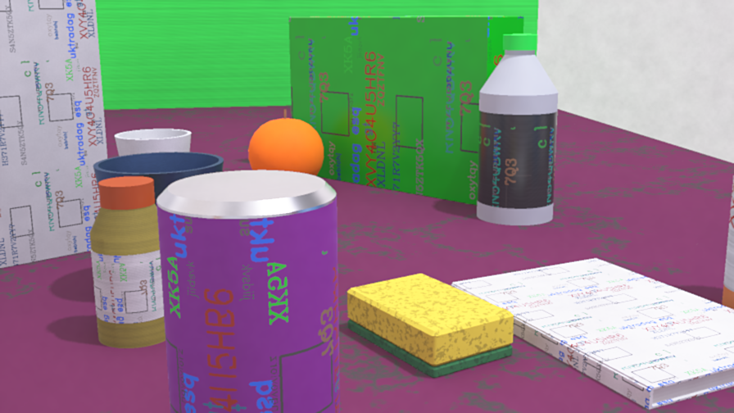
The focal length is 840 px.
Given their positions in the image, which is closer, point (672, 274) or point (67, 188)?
point (672, 274)

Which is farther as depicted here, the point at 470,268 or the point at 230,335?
the point at 470,268

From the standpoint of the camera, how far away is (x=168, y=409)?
40.1 cm

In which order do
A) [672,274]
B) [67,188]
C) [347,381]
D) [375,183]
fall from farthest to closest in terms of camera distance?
[375,183] → [67,188] → [672,274] → [347,381]

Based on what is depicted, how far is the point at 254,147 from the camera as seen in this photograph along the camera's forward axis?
873mm

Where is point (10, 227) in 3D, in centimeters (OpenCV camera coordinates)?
(-26.5, 1.6, 62.3)

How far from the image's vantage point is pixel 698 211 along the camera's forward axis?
784 millimetres

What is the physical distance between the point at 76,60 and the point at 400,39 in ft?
1.095

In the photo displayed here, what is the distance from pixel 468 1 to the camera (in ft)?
5.604

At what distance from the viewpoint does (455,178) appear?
827mm

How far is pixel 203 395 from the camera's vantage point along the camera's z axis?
299 millimetres

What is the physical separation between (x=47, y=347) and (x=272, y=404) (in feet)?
0.762

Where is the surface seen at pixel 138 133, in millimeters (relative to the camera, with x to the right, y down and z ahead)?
(-217, -69, 797)

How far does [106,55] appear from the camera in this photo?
163.4cm

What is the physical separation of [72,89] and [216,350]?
408 millimetres

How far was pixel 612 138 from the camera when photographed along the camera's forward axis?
1.231 meters

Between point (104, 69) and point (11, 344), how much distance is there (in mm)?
1248
